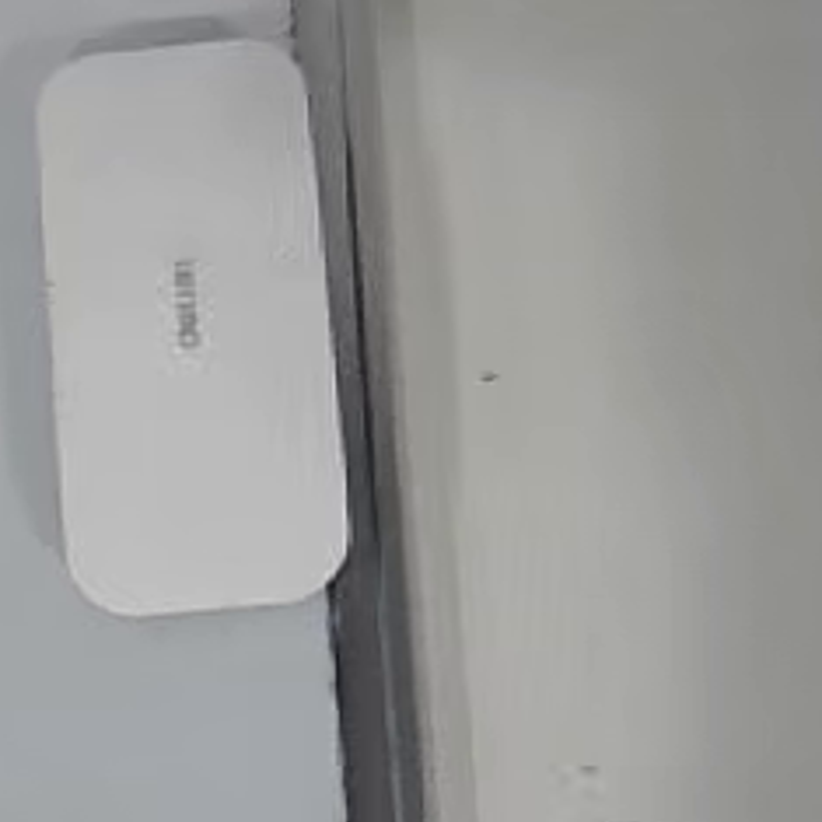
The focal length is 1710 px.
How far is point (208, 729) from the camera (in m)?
0.384
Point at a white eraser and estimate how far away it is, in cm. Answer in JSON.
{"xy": [201, 442], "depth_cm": 36.6}
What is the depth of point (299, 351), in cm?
36.8
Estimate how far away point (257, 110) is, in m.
0.382
